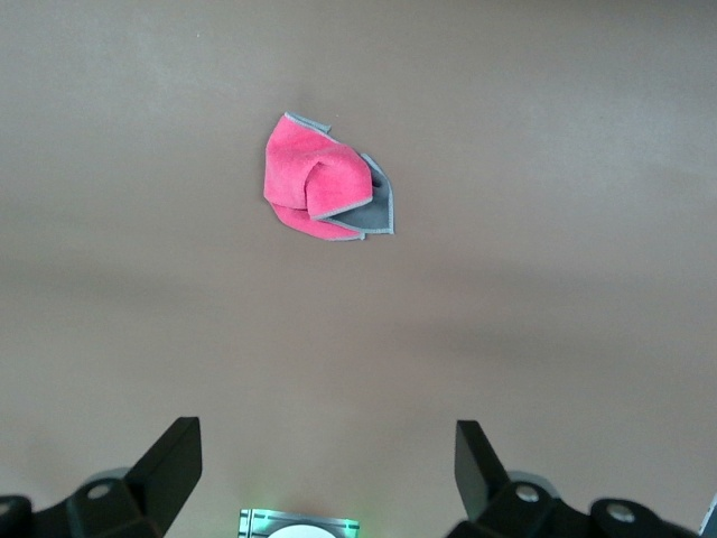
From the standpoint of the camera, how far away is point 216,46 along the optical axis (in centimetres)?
52.2

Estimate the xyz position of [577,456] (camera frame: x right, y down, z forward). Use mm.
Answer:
(343, 295, 683)

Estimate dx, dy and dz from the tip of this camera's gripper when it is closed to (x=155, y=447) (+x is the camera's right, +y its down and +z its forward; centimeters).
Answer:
(-4.9, -0.8, -3.9)

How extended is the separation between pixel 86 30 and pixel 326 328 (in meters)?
0.48

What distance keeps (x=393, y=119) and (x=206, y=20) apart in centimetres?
25.3

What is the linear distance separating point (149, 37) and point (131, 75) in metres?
0.05

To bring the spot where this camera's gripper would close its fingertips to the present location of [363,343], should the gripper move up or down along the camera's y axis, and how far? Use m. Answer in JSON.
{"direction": "down", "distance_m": 0.045}

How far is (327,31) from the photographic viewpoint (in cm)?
52.1

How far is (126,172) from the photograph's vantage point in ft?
1.83

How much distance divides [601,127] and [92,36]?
64.1 centimetres

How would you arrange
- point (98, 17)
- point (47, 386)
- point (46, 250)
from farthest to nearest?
point (47, 386) > point (46, 250) > point (98, 17)

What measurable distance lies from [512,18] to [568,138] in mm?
163

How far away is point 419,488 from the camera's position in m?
0.69

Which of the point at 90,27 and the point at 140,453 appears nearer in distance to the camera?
the point at 90,27

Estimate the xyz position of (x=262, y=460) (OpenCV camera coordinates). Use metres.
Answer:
(-0.154, 0.296, 0.674)

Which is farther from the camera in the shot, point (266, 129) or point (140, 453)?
point (140, 453)

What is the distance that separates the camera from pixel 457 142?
557mm

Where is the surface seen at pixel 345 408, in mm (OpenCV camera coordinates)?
(-24, 207, 652)

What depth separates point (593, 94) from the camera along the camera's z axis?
545 mm

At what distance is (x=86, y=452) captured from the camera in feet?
2.18

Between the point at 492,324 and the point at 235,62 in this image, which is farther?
the point at 492,324

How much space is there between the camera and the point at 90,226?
1.887 ft

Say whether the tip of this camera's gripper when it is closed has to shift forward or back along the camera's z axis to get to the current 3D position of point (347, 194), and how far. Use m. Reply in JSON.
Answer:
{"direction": "forward", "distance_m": 0.360}

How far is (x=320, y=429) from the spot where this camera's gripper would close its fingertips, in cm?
53.3

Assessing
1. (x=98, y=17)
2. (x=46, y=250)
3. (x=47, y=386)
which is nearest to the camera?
(x=98, y=17)

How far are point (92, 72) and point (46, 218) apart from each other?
20.0 cm

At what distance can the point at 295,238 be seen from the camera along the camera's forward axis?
58.5 centimetres
